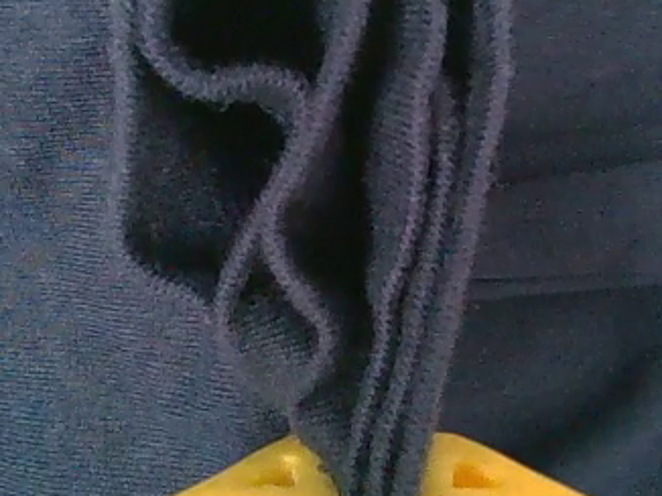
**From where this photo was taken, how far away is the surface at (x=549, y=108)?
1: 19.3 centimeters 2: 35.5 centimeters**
1

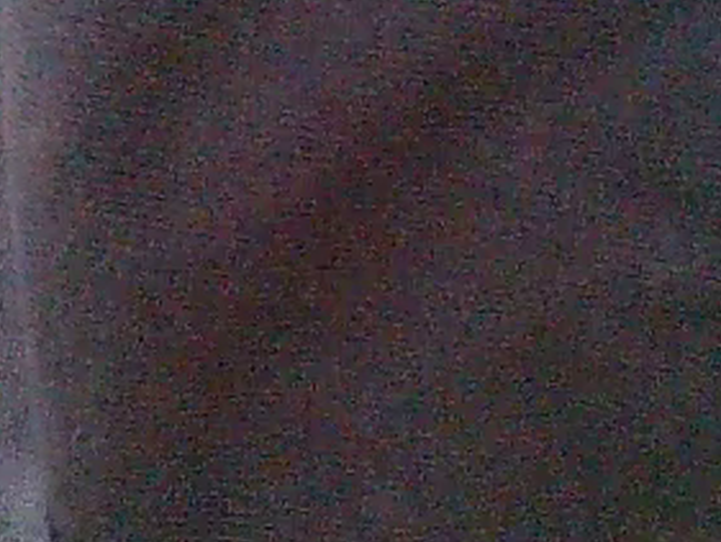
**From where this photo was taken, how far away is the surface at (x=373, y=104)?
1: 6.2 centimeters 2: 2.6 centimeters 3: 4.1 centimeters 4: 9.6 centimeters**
4

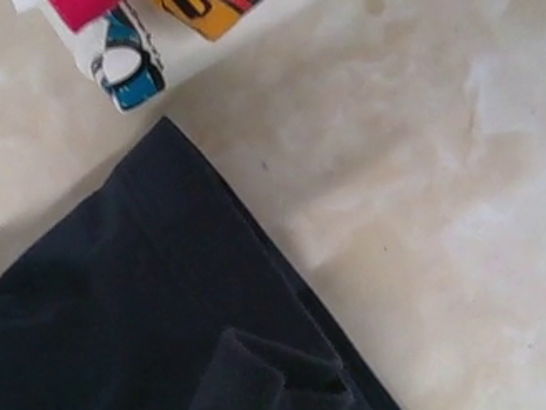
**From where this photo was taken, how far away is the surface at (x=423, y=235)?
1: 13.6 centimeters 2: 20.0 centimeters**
2

